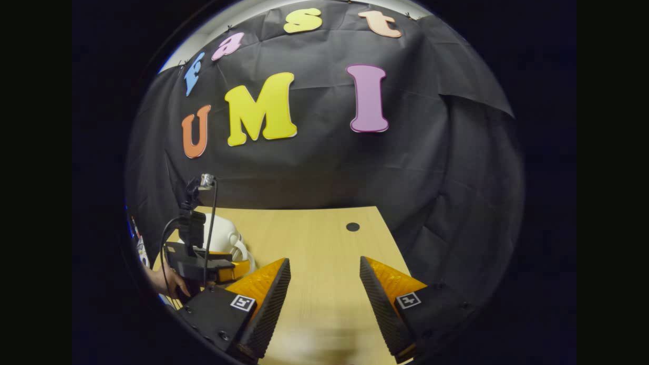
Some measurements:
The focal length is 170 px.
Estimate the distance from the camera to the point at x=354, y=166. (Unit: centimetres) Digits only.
72.4

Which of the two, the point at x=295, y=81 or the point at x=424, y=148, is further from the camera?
point at x=424, y=148

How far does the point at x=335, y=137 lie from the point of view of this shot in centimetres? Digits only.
67.0

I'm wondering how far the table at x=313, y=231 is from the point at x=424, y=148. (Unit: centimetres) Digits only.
65.1

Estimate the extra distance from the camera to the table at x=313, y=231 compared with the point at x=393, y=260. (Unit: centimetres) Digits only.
17.7

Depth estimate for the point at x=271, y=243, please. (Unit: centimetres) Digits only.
58.4

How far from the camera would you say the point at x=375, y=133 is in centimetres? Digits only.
66.8

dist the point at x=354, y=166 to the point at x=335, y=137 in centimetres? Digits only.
16.3

